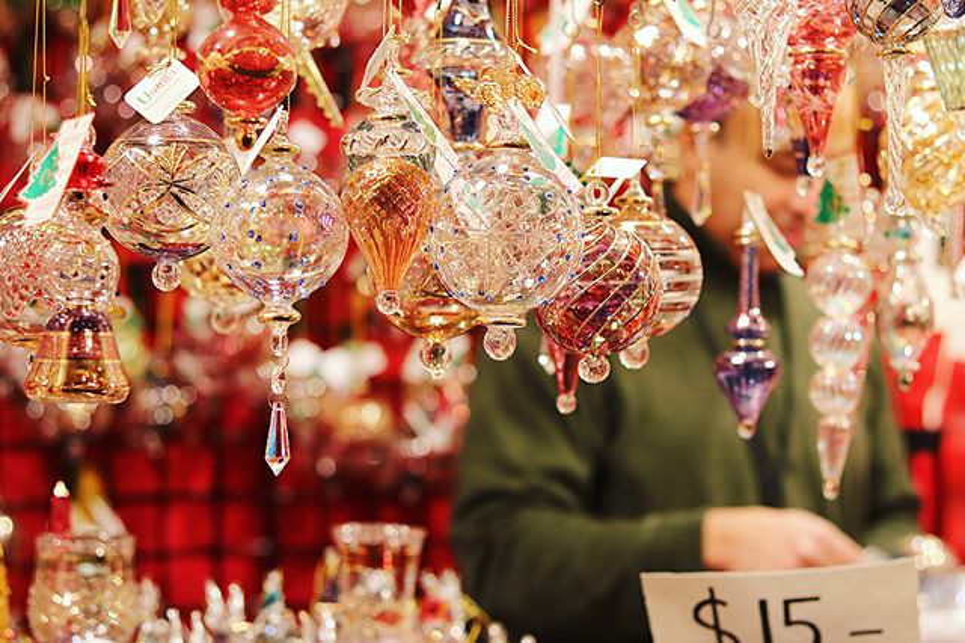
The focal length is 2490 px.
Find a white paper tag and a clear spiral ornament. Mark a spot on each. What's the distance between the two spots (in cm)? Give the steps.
White paper tag: pixel (55, 171), depth ≈ 117.4 cm
Clear spiral ornament: pixel (168, 189), depth ≈ 119.8 cm
Offset in the image plane ≈ 5.1 cm
Depth offset = 119.8 − 117.4 = 2.4 cm
Total distance = √(offset in the image plane² + depth offset²) = √(5.1² + 2.4²) = 5.6 cm
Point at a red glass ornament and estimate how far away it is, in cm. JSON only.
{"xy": [246, 71], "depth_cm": 121.3}
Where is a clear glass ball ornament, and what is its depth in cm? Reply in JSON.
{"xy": [505, 240], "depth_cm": 115.1}
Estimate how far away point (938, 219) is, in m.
1.329
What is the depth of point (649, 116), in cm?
146.4
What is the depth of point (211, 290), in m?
1.380
